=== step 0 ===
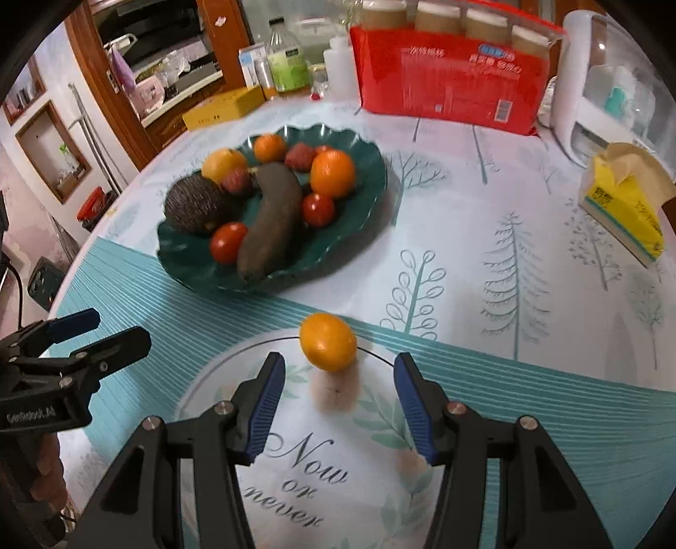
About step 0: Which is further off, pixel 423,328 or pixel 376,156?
Pixel 376,156
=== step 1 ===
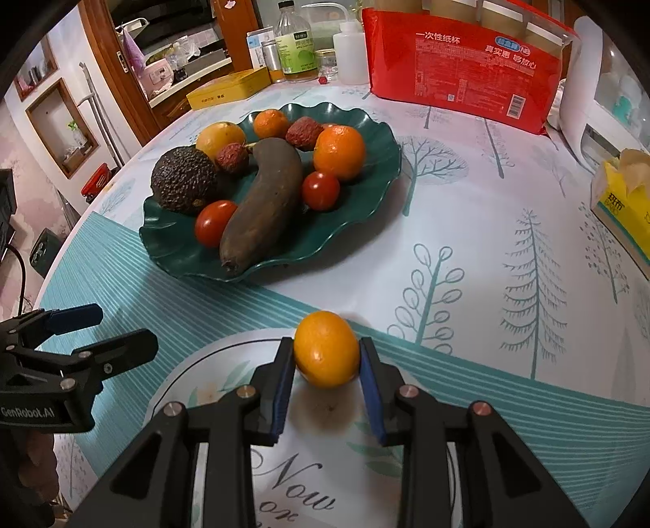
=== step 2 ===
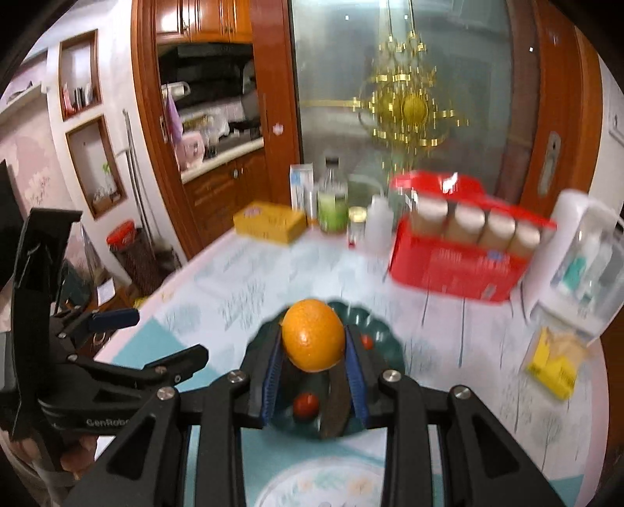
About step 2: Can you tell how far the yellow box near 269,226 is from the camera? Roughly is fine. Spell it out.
Five hundred seventy-two millimetres
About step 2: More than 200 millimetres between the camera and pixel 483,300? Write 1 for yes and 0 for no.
1
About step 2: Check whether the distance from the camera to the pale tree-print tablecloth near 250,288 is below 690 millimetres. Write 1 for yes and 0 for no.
1
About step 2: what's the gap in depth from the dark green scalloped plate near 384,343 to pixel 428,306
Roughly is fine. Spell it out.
Sixty-seven millimetres
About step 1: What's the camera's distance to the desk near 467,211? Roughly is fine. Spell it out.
One hundred sixty-three millimetres
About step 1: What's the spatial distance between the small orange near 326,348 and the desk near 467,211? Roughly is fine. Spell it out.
One hundred forty-eight millimetres
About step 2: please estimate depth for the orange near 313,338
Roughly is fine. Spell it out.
One hundred three millimetres
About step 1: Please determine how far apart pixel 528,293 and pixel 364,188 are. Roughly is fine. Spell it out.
One hundred thirty-seven millimetres
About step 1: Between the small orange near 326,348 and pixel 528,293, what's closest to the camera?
The small orange near 326,348
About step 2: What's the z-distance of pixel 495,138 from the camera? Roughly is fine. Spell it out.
Three hundred fifty-six millimetres
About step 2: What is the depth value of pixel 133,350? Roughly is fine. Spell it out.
Three hundred sixty millimetres
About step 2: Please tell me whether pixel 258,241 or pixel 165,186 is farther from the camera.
Pixel 165,186
